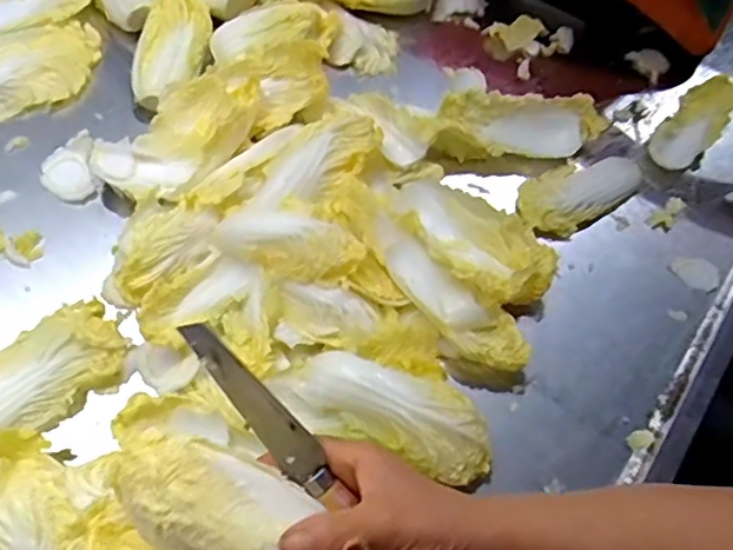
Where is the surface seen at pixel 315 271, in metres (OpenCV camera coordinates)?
(-0.039, -0.003, 0.515)

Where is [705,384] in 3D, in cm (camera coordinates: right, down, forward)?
(24.4, 7.9, 50.4)

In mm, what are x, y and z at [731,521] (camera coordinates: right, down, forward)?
(199, 134, 386)

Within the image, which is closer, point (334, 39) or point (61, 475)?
point (61, 475)

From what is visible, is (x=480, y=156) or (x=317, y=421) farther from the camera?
(x=480, y=156)

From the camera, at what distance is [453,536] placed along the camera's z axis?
366mm

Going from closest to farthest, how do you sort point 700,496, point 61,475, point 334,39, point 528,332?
point 700,496 → point 61,475 → point 528,332 → point 334,39

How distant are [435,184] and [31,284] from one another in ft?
1.10

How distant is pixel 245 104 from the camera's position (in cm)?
55.3

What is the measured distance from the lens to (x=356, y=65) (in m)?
0.64

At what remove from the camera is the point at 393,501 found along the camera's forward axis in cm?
36.8

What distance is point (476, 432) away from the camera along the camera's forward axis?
48.3 cm

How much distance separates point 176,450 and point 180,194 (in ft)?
0.83

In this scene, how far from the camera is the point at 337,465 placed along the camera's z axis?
0.39 metres

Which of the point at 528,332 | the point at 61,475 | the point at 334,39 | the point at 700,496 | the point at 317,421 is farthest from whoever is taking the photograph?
the point at 334,39

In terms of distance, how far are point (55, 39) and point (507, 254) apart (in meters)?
0.45

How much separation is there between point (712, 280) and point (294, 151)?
355 mm

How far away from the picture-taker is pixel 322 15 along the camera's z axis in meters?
0.61

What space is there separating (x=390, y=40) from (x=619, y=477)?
424 mm

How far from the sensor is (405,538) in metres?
0.36

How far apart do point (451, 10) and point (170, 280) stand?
0.39m

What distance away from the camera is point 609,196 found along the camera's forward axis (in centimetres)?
58.6

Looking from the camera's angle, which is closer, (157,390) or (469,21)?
(157,390)
